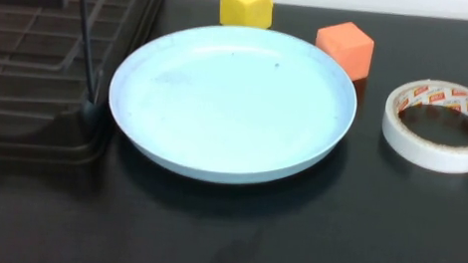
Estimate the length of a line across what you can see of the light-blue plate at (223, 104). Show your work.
Actual size ≈ 19.0 cm
Edges: (111, 105), (355, 105)
Apparent size = 355 − 111 = 244 px
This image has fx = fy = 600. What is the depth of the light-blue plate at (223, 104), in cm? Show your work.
Depth = focal length × actual size / apparent size = 600 × 19.0 / 244 = 46.7 cm
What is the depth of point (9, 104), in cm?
44.1
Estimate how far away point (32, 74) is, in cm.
47.5
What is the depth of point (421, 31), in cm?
65.3
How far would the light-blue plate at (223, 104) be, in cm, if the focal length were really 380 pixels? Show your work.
Depth = focal length × actual size / apparent size = 380 × 19.0 / 244 = 29.6 cm
